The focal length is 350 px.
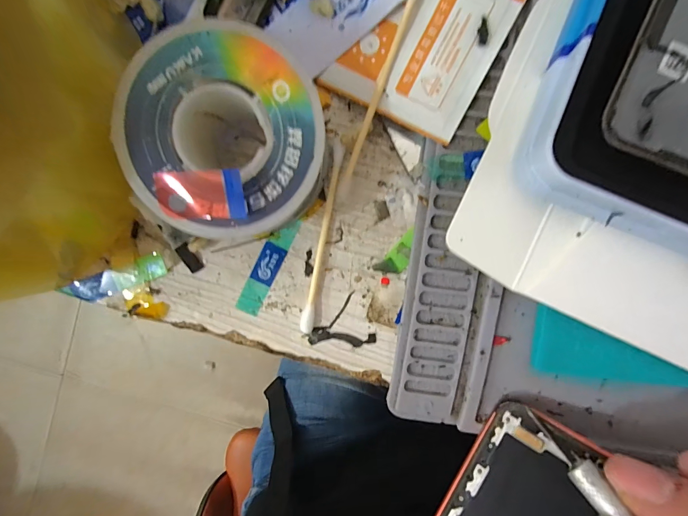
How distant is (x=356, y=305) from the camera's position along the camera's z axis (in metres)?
0.13

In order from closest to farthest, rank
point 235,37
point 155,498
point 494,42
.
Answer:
point 235,37
point 494,42
point 155,498

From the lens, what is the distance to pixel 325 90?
0.12m

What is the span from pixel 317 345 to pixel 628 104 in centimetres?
11.8

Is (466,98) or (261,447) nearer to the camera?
(466,98)

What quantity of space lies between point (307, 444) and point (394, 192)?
1.017ft

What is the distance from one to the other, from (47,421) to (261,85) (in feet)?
3.99

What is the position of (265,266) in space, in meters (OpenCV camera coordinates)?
(-0.028, 0.003, 0.125)

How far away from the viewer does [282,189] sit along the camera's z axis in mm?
94

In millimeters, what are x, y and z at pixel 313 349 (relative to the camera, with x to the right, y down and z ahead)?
(-11, 34, 128)

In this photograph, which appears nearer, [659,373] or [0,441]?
[659,373]

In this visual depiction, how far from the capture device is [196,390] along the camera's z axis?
91.4cm

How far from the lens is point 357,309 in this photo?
0.416 feet

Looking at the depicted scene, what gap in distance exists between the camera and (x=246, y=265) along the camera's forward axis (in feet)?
0.41

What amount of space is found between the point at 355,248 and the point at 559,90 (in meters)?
0.07

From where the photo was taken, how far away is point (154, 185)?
93mm

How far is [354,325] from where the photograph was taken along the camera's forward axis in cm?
12.7

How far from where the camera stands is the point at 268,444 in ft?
1.21

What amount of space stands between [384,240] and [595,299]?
69 millimetres

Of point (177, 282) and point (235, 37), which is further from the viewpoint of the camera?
point (177, 282)

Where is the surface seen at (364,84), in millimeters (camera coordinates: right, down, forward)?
(7, -57, 116)

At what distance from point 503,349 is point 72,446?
1.18 m

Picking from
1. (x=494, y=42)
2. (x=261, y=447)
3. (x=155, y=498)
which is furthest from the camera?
(x=155, y=498)
